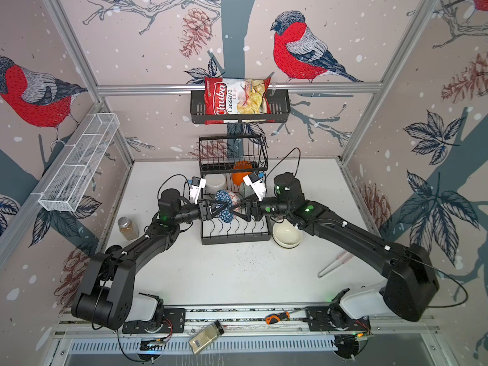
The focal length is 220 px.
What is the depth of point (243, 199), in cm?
76.6
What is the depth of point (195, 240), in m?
0.945
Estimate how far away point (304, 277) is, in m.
0.847
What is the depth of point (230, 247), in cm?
91.7
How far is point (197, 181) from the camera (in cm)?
75.4
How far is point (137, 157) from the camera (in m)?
1.257
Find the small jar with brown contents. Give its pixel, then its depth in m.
(124, 224), 0.860 m
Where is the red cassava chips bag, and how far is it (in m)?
(237, 100), 0.887 m
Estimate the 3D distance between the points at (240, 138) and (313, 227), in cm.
69.8
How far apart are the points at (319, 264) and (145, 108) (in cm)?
100.4
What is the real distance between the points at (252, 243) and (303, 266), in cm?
21.1
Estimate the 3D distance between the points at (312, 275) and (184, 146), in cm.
85.2
